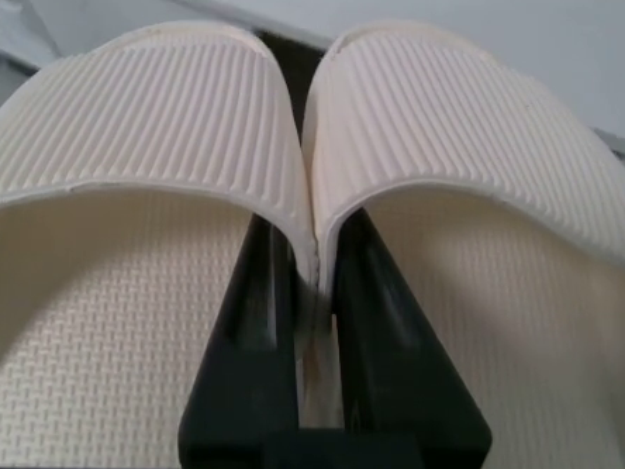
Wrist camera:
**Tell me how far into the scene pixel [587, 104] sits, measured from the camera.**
0.336 meters

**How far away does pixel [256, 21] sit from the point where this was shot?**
0.373 meters

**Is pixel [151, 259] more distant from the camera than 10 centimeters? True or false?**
True

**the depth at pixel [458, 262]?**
0.161 meters

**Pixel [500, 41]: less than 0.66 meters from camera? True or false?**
True

